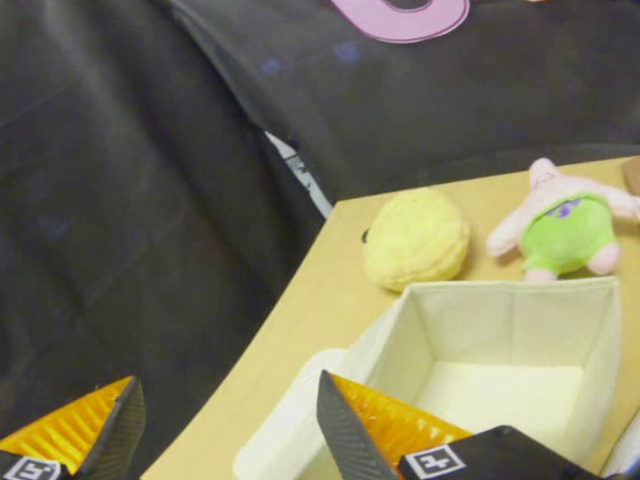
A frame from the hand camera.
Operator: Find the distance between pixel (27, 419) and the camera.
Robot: Maybe 14.4 inches.
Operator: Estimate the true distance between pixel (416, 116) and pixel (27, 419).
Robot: About 41.4 inches.
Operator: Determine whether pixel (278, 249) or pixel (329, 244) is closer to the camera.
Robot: Going with pixel (329, 244).
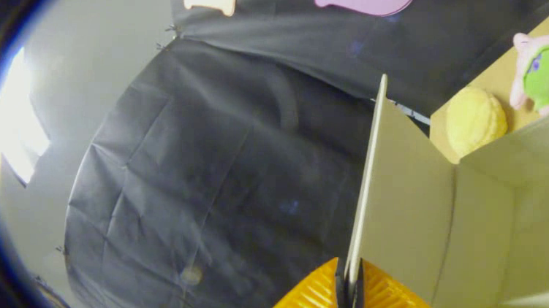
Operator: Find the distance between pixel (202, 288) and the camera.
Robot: Maybe 24.3 inches.
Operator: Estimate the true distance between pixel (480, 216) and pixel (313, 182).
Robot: About 22.0 inches.
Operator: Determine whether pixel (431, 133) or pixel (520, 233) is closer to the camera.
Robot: Going with pixel (520, 233).
